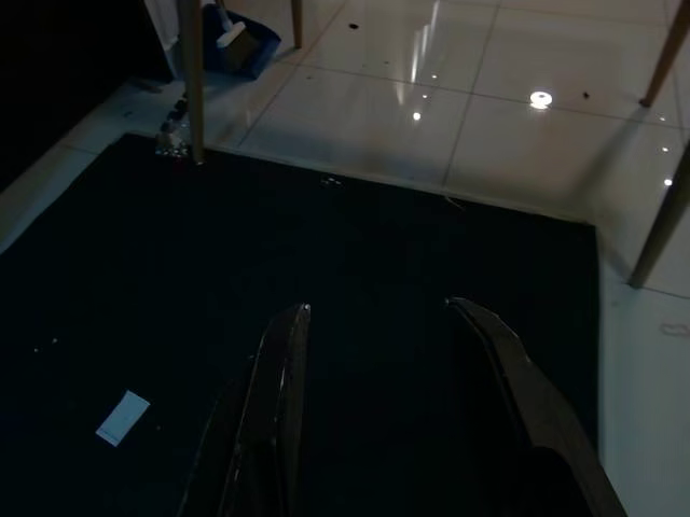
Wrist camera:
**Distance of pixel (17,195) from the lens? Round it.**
The depth is 112cm.

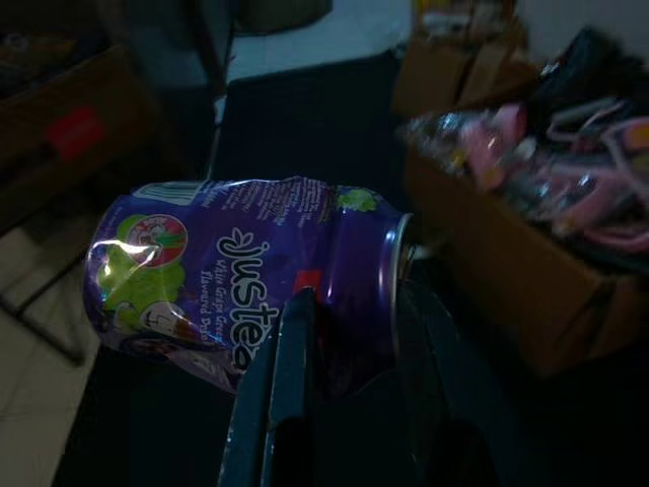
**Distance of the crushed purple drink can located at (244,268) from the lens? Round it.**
The depth is 11cm.

